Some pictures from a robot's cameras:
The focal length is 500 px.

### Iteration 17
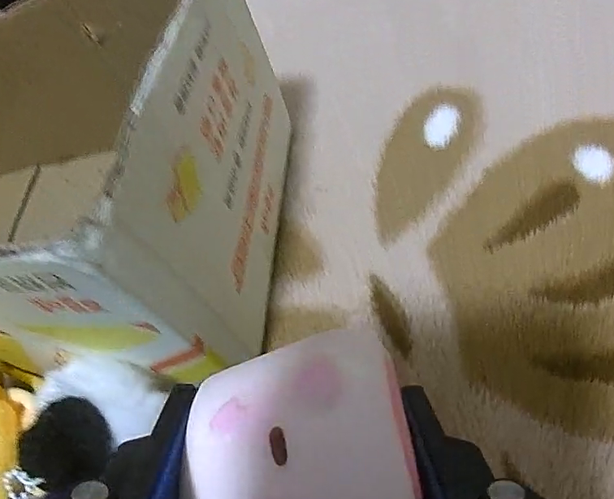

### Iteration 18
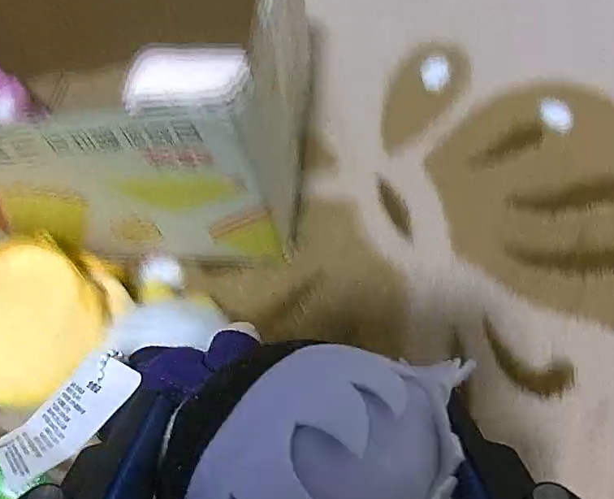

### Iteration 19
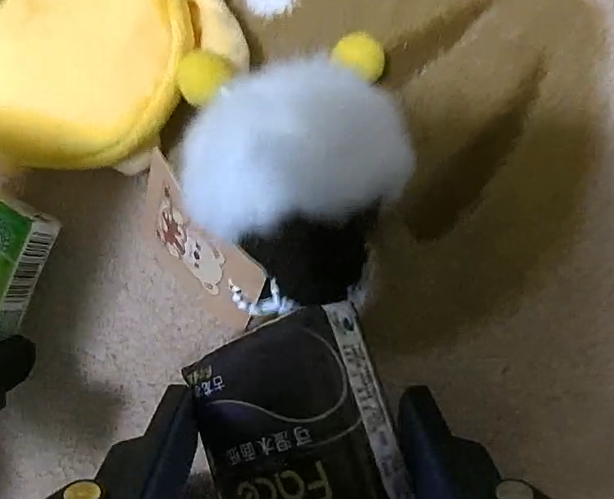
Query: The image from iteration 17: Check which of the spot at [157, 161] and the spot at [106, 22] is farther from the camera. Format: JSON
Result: {"value": "spot at [106, 22]"}
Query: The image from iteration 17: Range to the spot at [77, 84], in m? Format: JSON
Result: {"value_m": 0.229}
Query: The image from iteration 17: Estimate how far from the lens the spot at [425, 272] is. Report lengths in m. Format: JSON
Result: {"value_m": 0.193}
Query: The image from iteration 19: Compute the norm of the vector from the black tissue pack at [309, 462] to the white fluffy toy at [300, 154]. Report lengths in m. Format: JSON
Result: {"value_m": 0.065}
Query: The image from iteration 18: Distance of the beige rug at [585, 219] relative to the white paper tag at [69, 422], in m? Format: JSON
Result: {"value_m": 0.237}
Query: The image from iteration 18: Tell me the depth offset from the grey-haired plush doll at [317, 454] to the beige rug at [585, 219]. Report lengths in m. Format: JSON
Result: {"value_m": 0.146}
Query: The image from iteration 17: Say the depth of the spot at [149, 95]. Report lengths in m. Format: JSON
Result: {"value_m": 0.116}
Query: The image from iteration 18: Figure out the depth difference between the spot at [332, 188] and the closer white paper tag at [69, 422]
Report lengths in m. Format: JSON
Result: {"value_m": 0.122}
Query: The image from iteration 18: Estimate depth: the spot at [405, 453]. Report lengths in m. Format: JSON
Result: {"value_m": 0.080}
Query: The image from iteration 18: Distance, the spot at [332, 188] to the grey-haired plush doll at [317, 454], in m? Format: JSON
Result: {"value_m": 0.182}
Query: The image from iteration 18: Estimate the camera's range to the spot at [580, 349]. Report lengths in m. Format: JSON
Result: {"value_m": 0.194}
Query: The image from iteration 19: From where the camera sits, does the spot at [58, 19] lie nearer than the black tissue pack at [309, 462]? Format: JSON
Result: {"value": false}
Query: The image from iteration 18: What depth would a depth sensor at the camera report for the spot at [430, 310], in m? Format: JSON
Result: {"value_m": 0.212}
